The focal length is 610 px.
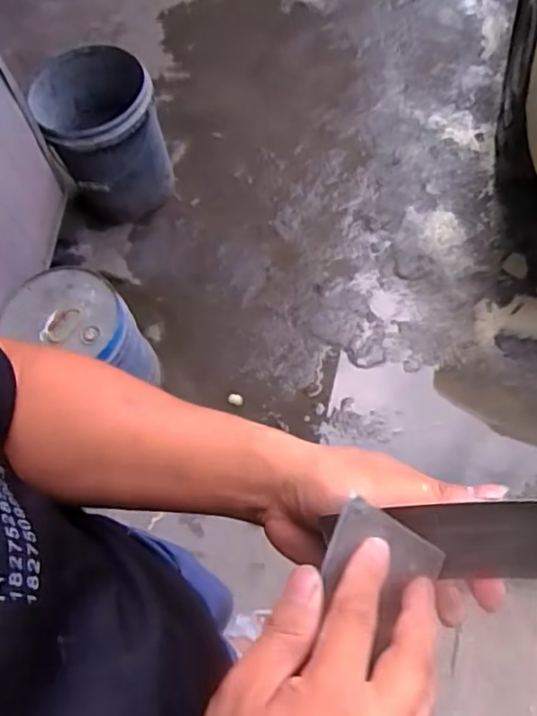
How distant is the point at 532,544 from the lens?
12.36 inches

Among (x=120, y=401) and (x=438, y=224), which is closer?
(x=120, y=401)

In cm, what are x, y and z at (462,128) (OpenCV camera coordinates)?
(61.9, -73.2, 193.0)

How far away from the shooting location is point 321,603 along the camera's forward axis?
0.282 m

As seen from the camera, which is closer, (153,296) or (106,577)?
(106,577)

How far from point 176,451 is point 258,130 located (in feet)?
5.974

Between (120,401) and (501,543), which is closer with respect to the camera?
(501,543)

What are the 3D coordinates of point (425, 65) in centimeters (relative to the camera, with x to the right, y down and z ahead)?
(54.1, -100.6, 207.7)

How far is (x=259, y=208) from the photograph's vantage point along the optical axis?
1.923 metres

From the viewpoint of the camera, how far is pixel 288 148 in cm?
198.1

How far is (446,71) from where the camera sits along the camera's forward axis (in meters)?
2.058

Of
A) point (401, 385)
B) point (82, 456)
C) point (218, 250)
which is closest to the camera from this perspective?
point (82, 456)

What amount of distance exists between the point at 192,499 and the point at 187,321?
4.400ft

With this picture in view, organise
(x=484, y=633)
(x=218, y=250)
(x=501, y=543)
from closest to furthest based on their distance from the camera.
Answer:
(x=501, y=543)
(x=484, y=633)
(x=218, y=250)

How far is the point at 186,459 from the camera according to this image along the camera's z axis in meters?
0.364

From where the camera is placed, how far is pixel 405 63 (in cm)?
207.6

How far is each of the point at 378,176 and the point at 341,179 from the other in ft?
0.373

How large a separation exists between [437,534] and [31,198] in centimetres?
130.2

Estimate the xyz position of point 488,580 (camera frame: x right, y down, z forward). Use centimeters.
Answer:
(12.3, 12.4, 34.5)

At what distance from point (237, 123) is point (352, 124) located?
0.383 m

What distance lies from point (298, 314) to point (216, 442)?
1.344m

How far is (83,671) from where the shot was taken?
300 mm

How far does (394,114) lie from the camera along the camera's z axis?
200.0cm
